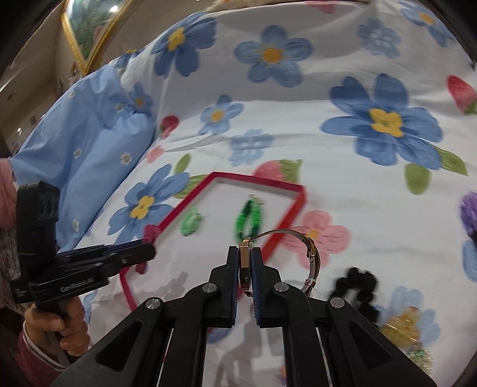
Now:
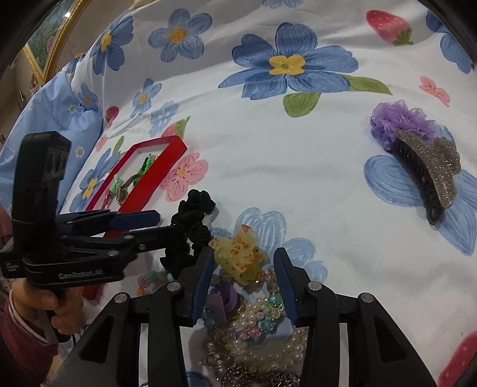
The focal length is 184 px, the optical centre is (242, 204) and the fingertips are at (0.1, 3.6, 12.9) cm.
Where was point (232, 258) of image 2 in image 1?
[406, 333]
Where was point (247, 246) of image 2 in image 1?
[413, 322]
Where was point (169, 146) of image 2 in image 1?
[297, 200]
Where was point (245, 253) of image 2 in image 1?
[413, 328]
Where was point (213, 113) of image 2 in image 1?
[332, 165]
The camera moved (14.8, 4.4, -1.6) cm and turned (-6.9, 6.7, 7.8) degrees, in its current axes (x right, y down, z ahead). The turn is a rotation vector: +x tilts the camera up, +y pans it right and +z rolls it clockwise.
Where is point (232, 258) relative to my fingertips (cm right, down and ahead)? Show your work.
Match in image 1: (406, 333)
Lens distortion: too large to triangulate
Estimated depth ≈ 11.6 cm
Right of the camera = (x − centre x) × depth / focal length = (232 − 242) × 11.6 / 184 = -0.6 cm
Down from the camera = (y − centre y) × depth / focal length = (258 − 204) × 11.6 / 184 = 3.4 cm
From the fingertips = (right, down, depth) − fingertips = (-0.6, 3.4, 11.6) − (0.1, 3.6, 12.9) = (-0.7, -0.2, -1.3) cm
Would the fingertips close on that exact spot? yes
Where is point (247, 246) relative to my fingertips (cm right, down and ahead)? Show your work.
Match in image 1: (413, 322)
Lens distortion: too large to triangulate
Estimated depth ≈ 12.2 cm
Right of the camera = (x − centre x) × depth / focal length = (247 − 242) × 12.2 / 184 = 0.3 cm
Down from the camera = (y − centre y) × depth / focal length = (246 − 204) × 12.2 / 184 = 2.8 cm
From the fingertips = (right, down, depth) − fingertips = (0.3, 2.8, 12.2) − (0.1, 3.6, 12.9) = (0.2, -0.8, -0.7) cm
Would the fingertips close on that exact spot? yes
